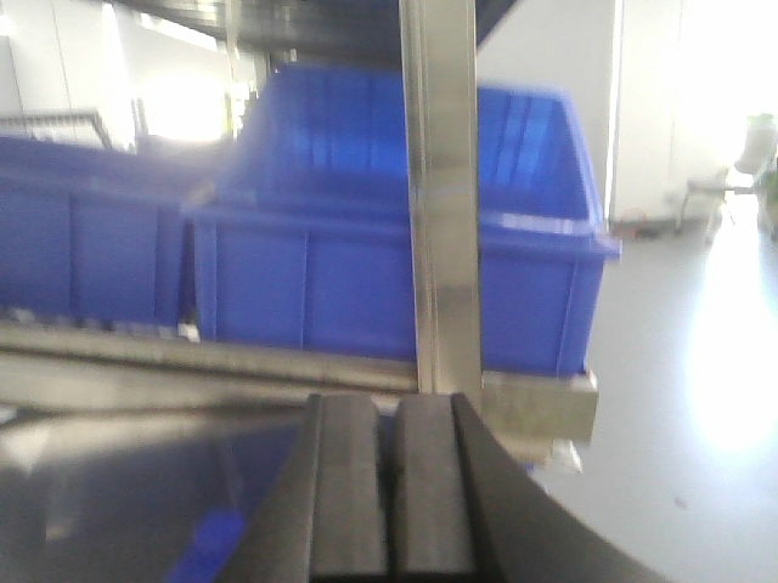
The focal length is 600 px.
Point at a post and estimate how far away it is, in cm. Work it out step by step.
Position in the image: (444, 194)
Opposite edges: (410, 201), (477, 199)
Size in the image = √((477 − 410)² + (201 − 199)²) = 67 px
Actual size ≈ 6.2 cm
Depth = focal length × actual size / size in the image = 600 × 6.2 / 67 = 55.5 cm
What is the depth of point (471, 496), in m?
0.09
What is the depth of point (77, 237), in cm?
71.1
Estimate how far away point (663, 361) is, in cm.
246.5
